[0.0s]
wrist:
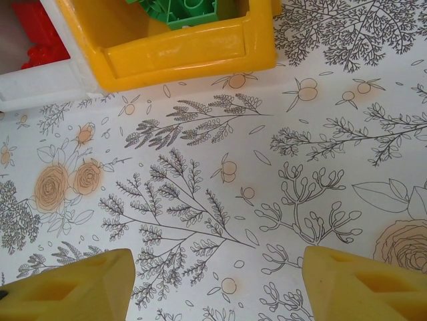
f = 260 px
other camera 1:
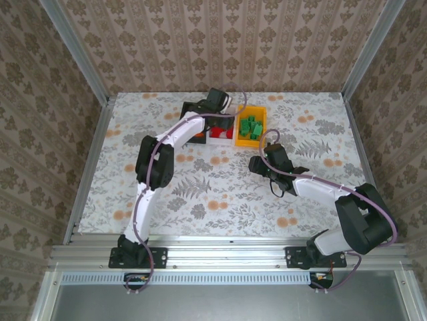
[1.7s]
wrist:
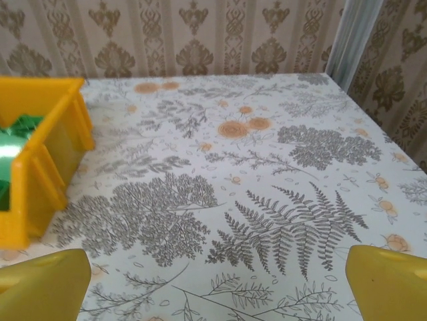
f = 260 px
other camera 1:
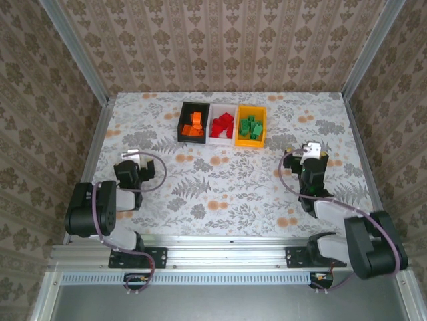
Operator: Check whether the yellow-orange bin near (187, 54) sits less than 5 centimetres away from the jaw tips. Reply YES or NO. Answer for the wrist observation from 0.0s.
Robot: NO.
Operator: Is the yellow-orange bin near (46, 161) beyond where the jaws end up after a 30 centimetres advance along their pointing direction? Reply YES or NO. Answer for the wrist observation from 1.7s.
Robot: NO.
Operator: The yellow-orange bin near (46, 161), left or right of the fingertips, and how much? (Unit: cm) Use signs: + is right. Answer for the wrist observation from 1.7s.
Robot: -14.3
